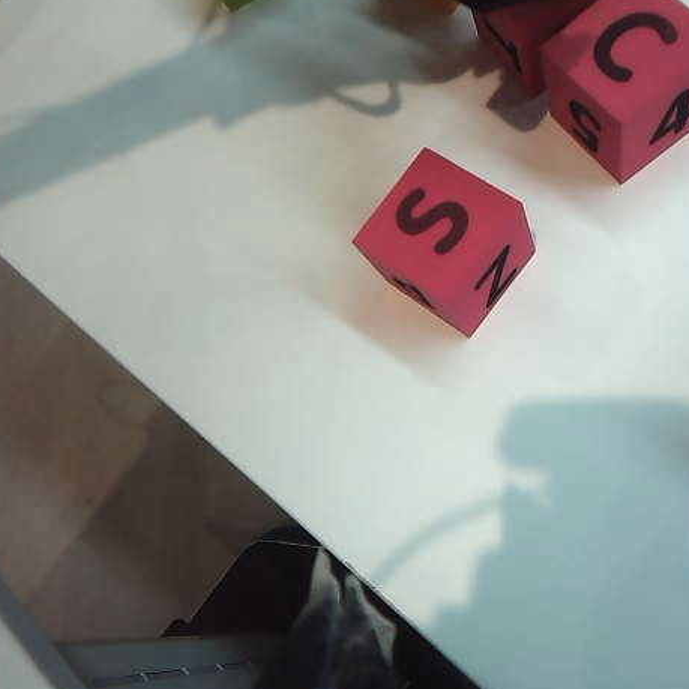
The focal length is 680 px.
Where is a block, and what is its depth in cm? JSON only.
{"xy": [446, 237], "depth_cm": 27.0}
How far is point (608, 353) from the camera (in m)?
0.289
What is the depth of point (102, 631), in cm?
115.9
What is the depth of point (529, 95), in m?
0.330
